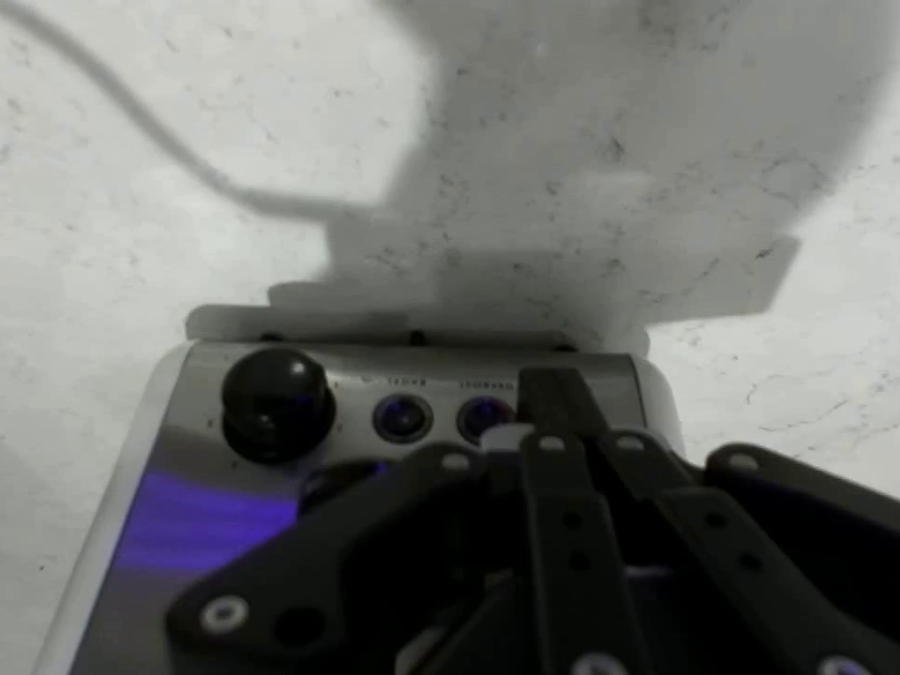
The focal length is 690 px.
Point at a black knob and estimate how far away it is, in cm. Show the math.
Location: (278, 401)
Edges: (278, 348), (278, 462)
Size in the image = 462 − 348 = 114 px
True size ≈ 3.0 cm
Distance from the camera = focal length × true size ÷ size in the image = 690 × 3.0 ÷ 114 = 18.2 cm
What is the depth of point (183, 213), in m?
0.195
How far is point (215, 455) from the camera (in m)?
0.182
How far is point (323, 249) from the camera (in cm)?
20.4
